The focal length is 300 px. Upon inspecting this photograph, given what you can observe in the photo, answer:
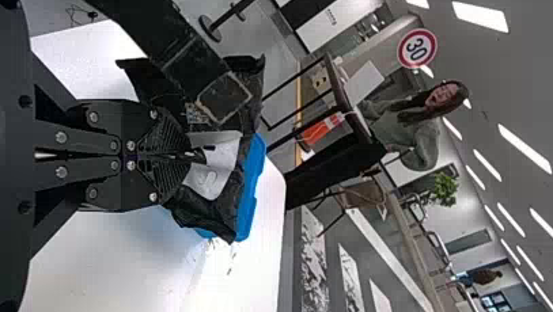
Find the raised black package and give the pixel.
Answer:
[207,212]

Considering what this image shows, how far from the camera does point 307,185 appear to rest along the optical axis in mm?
2085

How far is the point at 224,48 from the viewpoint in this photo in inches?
129.31

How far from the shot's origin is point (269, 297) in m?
0.573

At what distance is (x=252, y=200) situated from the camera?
0.558 meters

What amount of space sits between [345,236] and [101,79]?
3.448 metres

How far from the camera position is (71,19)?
155.5 centimetres

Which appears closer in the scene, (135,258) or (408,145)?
(135,258)

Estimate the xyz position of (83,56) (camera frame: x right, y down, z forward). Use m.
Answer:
(-0.304, -0.158, 0.465)

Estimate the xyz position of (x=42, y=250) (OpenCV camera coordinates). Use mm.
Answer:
(-237, 96, 302)

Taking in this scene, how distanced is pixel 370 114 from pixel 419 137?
0.376 meters

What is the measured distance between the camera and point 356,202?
2.517 meters

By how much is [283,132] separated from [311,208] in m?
0.951

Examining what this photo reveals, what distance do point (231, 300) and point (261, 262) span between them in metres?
0.132

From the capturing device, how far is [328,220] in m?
3.327

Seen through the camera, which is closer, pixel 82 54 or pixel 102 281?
pixel 102 281

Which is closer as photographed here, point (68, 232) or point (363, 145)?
point (68, 232)

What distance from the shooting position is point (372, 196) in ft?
8.089
